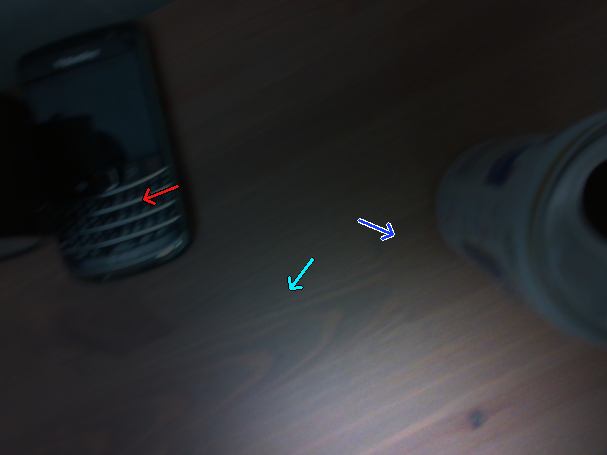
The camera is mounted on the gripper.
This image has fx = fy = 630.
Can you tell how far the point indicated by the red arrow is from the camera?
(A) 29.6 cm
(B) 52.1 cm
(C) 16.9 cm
(A)
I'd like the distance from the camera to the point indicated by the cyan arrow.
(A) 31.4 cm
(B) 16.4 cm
(A)
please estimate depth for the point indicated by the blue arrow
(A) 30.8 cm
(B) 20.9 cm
(A)
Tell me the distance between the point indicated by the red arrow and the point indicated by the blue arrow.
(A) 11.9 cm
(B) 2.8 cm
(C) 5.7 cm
(A)
